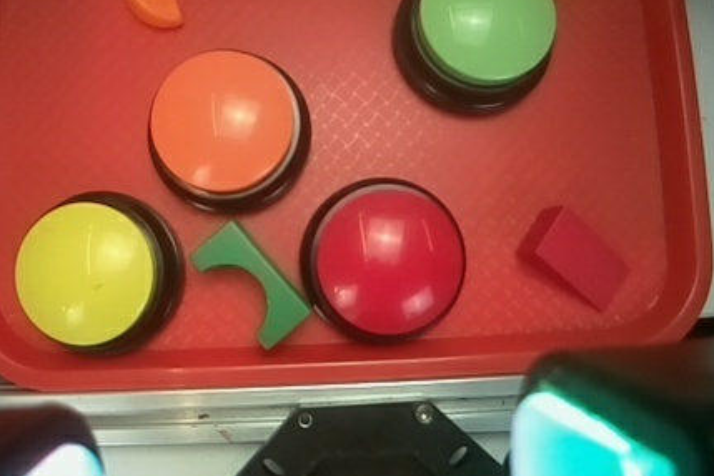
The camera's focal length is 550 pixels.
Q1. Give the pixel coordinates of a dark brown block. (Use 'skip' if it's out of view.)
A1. skip

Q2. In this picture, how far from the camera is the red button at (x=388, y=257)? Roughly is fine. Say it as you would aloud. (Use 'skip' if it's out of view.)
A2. Twenty-seven centimetres

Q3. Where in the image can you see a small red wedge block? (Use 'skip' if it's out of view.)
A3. (x=575, y=257)

